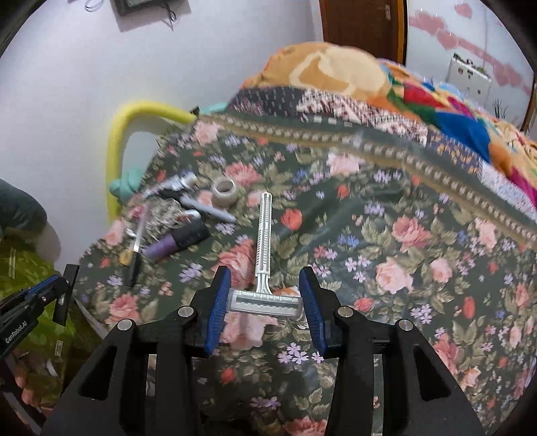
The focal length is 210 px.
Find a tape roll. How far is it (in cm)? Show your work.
Position in the image: (224, 188)
Edges: (212, 192), (238, 192)
Apparent size = 238 - 212 = 26 px
Real size ≈ 3.6 cm
Distance = focal length · real size / apparent size = 210 · 3.6 / 26 = 29.1 cm
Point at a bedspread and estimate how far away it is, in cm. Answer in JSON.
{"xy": [349, 71], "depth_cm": 35.9}
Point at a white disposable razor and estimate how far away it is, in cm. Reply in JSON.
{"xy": [260, 302], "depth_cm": 11.6}
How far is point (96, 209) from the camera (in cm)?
70.6
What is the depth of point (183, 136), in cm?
37.1
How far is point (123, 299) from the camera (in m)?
0.21
